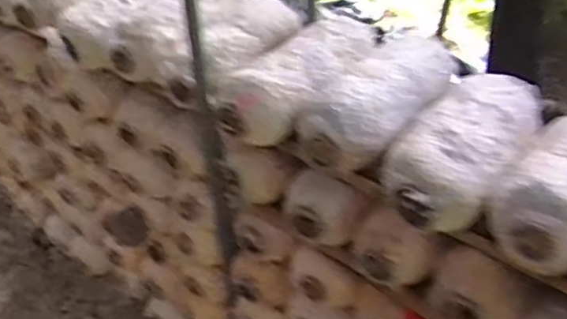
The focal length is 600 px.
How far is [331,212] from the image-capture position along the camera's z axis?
993 millimetres

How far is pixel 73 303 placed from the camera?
1.75 m

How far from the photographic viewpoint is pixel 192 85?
1.04 meters

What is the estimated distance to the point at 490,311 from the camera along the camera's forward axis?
833 mm

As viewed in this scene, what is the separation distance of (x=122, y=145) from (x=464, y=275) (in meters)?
0.78

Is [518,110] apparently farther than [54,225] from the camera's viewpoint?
No

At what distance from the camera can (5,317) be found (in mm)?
1741

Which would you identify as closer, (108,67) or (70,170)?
(108,67)

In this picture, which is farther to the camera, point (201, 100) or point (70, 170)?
point (70, 170)

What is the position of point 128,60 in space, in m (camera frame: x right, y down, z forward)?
(-0.297, -0.190, 1.159)

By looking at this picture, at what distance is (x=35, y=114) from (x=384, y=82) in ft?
3.16

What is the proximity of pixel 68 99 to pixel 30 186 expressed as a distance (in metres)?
0.58

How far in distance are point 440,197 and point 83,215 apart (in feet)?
3.72

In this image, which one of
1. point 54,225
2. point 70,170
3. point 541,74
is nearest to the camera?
point 70,170

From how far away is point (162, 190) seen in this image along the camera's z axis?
4.204 feet

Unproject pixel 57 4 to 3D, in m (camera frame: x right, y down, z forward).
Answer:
(-0.486, -0.335, 1.304)

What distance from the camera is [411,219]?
0.82m

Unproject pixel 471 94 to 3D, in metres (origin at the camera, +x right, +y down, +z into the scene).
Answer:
(0.301, -0.104, 0.942)

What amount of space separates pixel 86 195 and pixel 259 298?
0.61 m

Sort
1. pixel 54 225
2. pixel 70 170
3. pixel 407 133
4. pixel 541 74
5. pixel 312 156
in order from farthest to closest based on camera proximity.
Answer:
pixel 541 74 > pixel 54 225 > pixel 70 170 > pixel 312 156 > pixel 407 133

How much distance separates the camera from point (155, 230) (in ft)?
4.51

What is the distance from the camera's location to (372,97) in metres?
0.94

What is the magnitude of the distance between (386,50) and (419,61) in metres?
0.06
